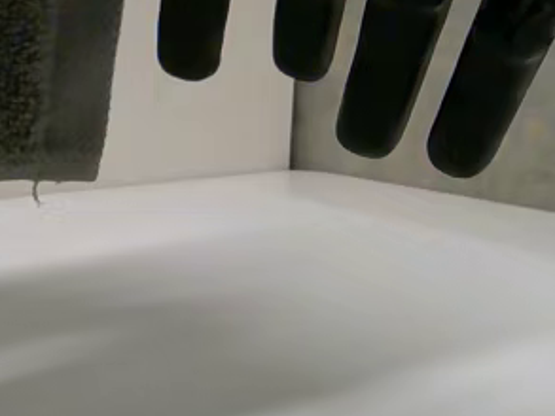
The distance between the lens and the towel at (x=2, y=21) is 179 mm.
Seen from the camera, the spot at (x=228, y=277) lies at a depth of 414 mm.
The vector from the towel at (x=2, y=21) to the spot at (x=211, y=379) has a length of 152 mm.
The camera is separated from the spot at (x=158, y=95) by 722 mm.
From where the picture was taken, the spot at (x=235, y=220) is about 566 mm away.
